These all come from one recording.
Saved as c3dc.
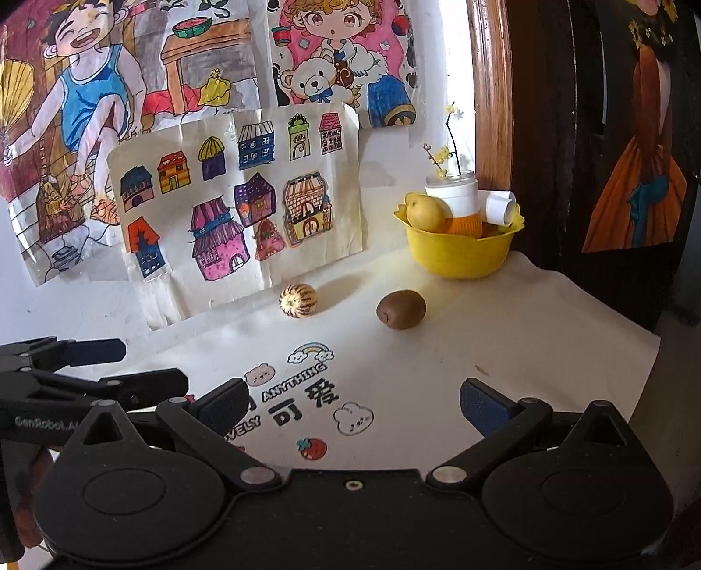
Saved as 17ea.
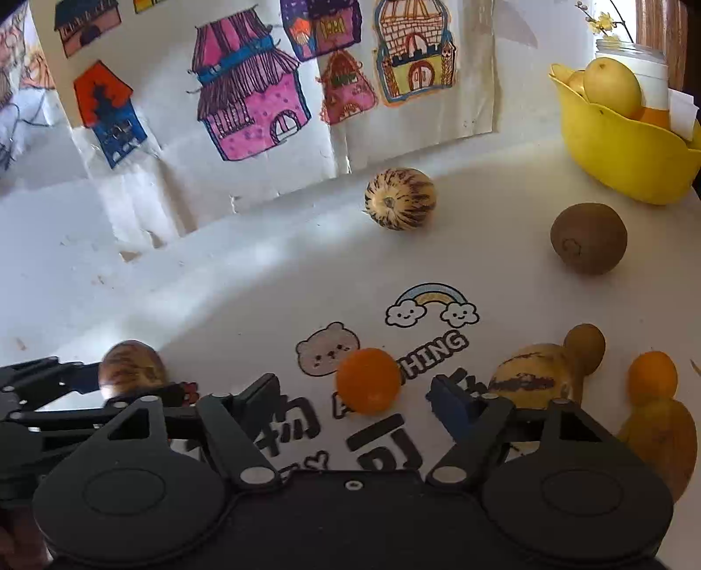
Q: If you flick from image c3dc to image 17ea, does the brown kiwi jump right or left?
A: right
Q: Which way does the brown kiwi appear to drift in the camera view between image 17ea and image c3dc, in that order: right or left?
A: left
